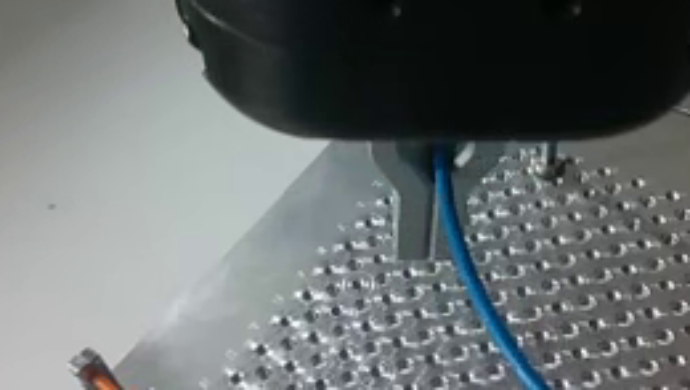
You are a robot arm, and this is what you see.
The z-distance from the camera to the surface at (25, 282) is one hundred forty-two centimetres.
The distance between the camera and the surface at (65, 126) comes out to one hundred seventy centimetres.
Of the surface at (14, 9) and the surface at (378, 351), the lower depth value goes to the surface at (378, 351).
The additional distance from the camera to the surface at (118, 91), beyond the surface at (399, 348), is one hundred thirty-four centimetres.
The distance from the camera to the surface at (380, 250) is forty-six centimetres.
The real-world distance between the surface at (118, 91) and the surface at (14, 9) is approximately fifty-one centimetres.
